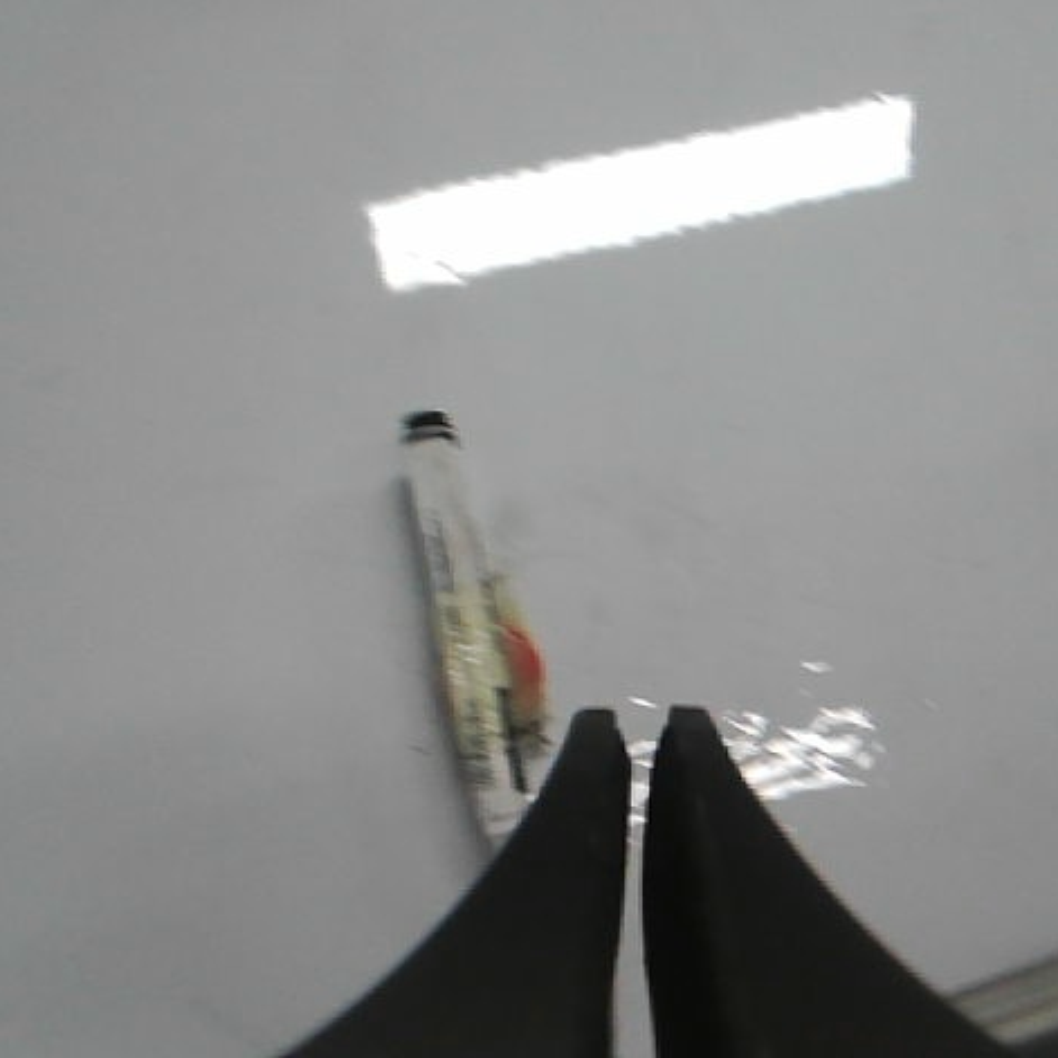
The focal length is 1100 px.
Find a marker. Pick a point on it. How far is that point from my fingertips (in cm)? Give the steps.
Where the fingertips would meet: at (635, 788), depth ≈ 11.6 cm
Marker: at (490, 666), depth ≈ 32.3 cm
Forward = object depth - fingertip depth = 32.3 - 11.6 = 20.7 cm
Right of the fingertips ≈ -4.3 cm
Down from the fingertips ≈ 2.3 cm
Distance = √(forward² + right² + down²) = √(20.7² + (-4.3)² + 2.3²) = 21.3 cm
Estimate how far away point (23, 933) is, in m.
0.291
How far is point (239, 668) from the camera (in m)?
0.315
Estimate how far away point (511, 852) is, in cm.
8.2
